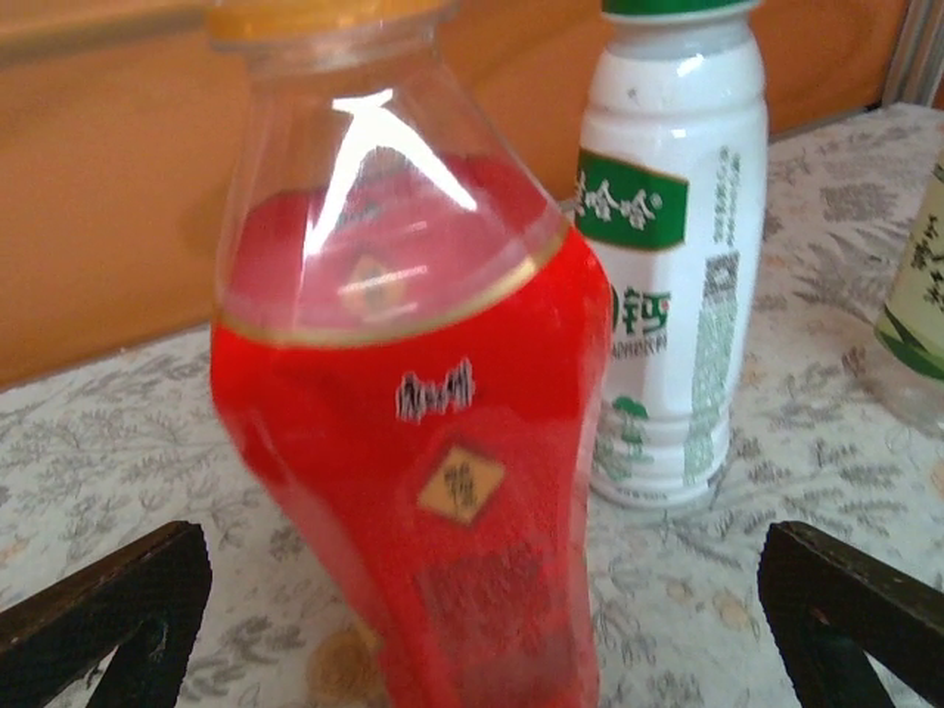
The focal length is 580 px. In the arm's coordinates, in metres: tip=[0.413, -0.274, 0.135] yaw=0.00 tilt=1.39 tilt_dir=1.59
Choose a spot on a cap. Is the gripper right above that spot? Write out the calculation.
Cap: at (233, 21)
Where the gripper would land: (483, 551)
Gap right in the picture: about -0.019 m
Gap up in the picture: about 0.014 m
Picture right, in the arm's axes = (cos(yaw), sin(yaw)) = (cos(0.00), sin(0.00)) = (1.000, 0.000)
Picture up, in the arm's axes = (-sin(yaw), cos(yaw)) = (0.000, 1.000)
Move = gap right * picture right + gap up * picture up = -0.019 * (1.000, 0.000) + 0.014 * (0.000, 1.000) = (-0.019, 0.014) m
Target = tip + move = (0.413, -0.274) + (-0.019, 0.014) = (0.394, -0.260) m
Length of the move = sqrt((-0.019)^2 + 0.014^2) = 0.024 m
Lined up (within 0.02 m)? 0.024 >= 0.02, so no
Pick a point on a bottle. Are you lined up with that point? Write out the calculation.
Bottle: at (410, 323)
Where the gripper would land: (483, 551)
Gap right in the picture: about -0.004 m
Gap up in the picture: about 0.000 m
Picture right, in the arm's axes = (cos(yaw), sin(yaw)) = (cos(0.00), sin(0.00)) = (1.000, 0.000)
Picture up, in the arm's axes = (-sin(yaw), cos(yaw)) = (0.000, 1.000)
Move = gap right * picture right + gap up * picture up = -0.004 * (1.000, 0.000) + 0.000 * (0.000, 1.000) = (-0.004, 0.000) m
Target = tip + move = (0.413, -0.274) + (-0.004, 0.000) = (0.409, -0.274) m
Length of the move = sqrt((-0.004)^2 + 0.000^2) = 0.004 m
Lined up (within 0.02 m)? 0.004 < 0.02, so yes
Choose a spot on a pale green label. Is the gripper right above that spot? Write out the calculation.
Pale green label: at (630, 205)
Where the gripper would land: (483, 551)
Gap right in the picture: about 0.044 m
Gap up in the picture: about 0.099 m
Picture right, in the arm's axes = (cos(yaw), sin(yaw)) = (cos(0.00), sin(0.00)) = (1.000, 0.000)
Picture up, in the arm's axes = (-sin(yaw), cos(yaw)) = (0.000, 1.000)
Move = gap right * picture right + gap up * picture up = 0.044 * (1.000, 0.000) + 0.099 * (0.000, 1.000) = (0.044, 0.099) m
Target = tip + move = (0.413, -0.274) + (0.044, 0.099) = (0.457, -0.175) m
Length of the move = sqrt(0.044^2 + 0.099^2) = 0.108 m
Lined up (within 0.02 m)? 0.108 >= 0.02, so no
